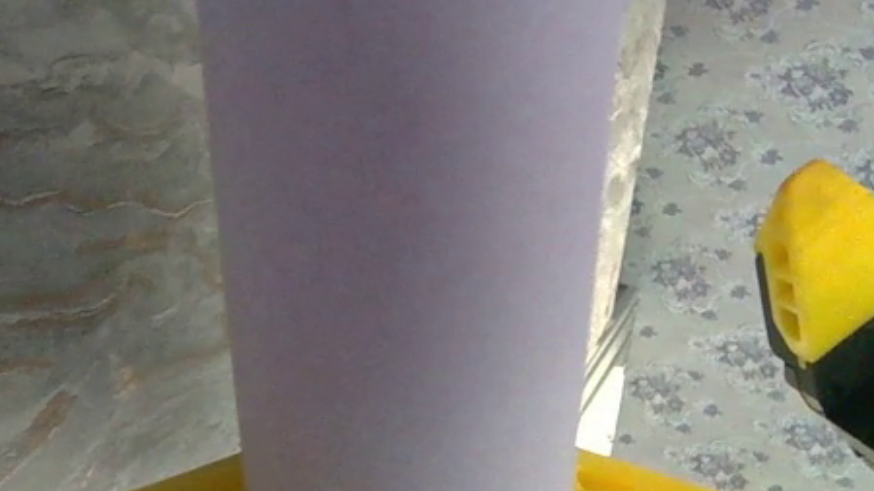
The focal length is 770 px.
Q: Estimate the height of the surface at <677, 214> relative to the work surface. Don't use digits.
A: eighteen millimetres
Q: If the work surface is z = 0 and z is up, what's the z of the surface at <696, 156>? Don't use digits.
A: twenty-four millimetres
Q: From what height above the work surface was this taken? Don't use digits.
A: one hundred ten millimetres
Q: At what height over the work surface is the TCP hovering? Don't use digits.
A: seventy-five millimetres
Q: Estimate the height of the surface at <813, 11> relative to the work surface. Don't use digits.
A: eighty-two millimetres
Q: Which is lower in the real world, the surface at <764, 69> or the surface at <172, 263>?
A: the surface at <172, 263>
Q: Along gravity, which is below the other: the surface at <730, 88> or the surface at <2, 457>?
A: the surface at <2, 457>
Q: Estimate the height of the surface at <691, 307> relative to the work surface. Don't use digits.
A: forty-four millimetres
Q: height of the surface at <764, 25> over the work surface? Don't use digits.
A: fifty-three millimetres
